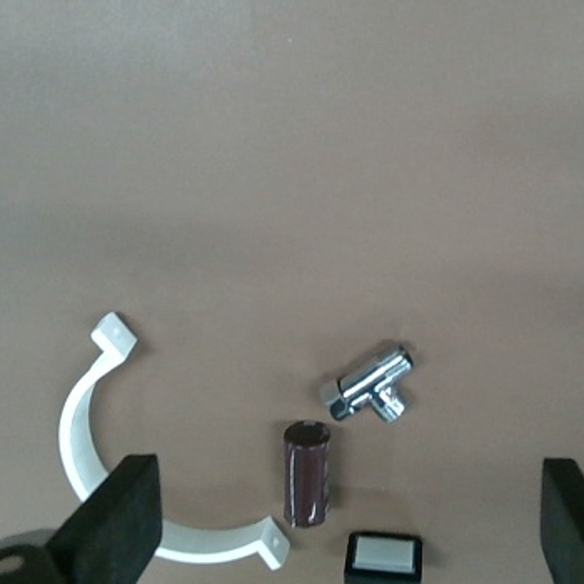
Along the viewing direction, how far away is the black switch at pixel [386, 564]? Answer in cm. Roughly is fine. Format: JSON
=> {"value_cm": 42}
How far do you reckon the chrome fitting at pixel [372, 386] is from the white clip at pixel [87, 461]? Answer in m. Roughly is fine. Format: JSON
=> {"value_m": 0.20}
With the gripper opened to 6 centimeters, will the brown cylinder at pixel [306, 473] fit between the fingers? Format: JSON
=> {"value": true}
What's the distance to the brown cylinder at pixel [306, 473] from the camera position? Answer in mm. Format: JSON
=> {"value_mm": 402}
